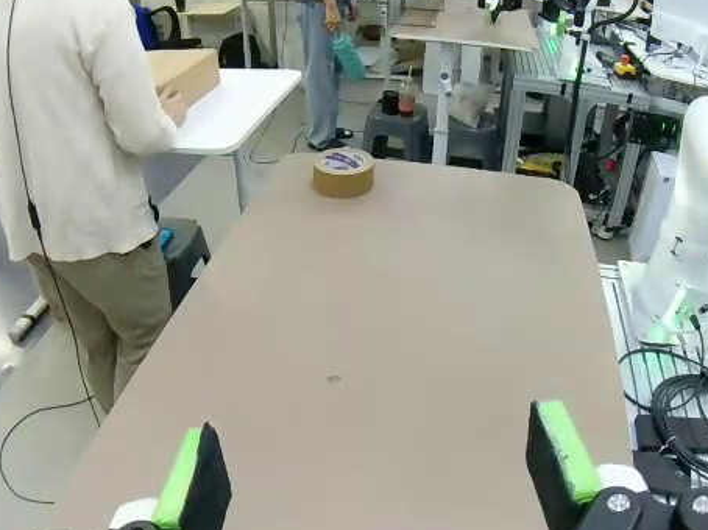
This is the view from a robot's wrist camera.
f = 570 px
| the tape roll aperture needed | 4 inches |
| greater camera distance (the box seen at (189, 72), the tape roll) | the box |
